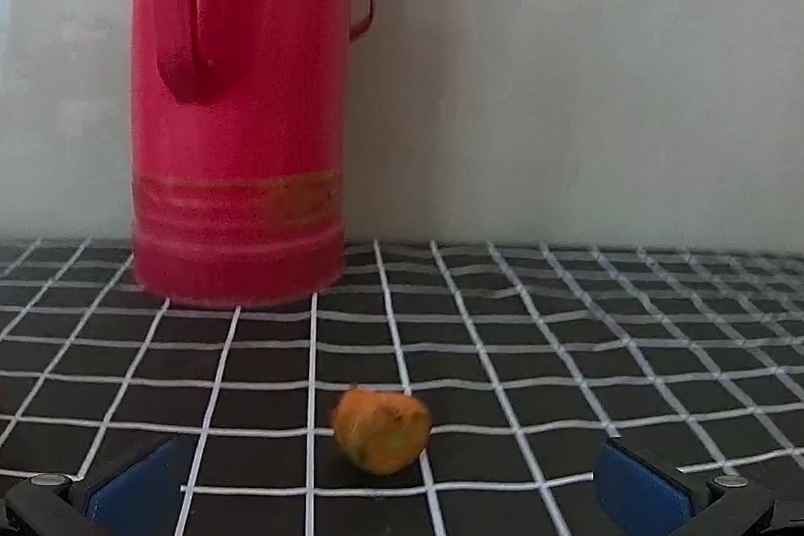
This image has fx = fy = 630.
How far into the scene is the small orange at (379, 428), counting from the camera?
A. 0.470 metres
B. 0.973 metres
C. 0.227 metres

C.

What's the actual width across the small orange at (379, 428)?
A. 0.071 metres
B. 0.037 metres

B.

